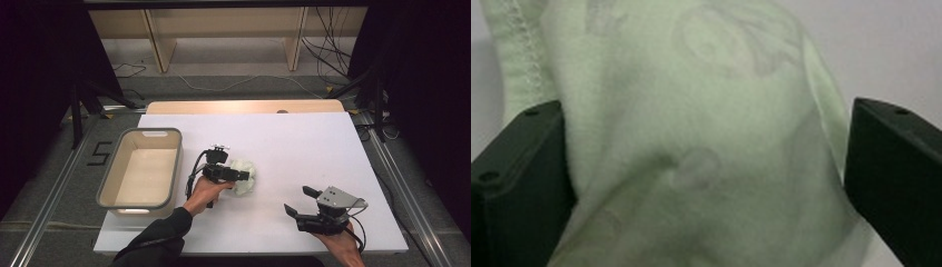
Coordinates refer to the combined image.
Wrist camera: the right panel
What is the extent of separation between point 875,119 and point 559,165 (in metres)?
0.06

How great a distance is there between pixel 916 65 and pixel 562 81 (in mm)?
200

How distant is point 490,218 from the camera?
6.1 cm

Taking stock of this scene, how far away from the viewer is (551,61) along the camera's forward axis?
0.293ft

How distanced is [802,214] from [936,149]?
0.03 meters

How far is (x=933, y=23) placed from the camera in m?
0.25

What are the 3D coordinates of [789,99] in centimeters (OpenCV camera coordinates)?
(1.6, -0.7, 8.8)

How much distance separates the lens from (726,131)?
7.9cm

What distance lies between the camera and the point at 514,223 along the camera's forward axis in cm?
6.5

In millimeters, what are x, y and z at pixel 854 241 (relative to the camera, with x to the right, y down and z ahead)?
(33, 24, 103)

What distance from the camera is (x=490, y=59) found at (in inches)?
5.26

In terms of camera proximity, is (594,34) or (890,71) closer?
(594,34)

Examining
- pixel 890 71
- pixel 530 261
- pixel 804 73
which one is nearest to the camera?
pixel 530 261

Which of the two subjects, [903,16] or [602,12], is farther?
[903,16]

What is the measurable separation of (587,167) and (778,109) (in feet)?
0.13

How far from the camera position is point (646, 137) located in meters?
0.08

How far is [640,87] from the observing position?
0.261 feet
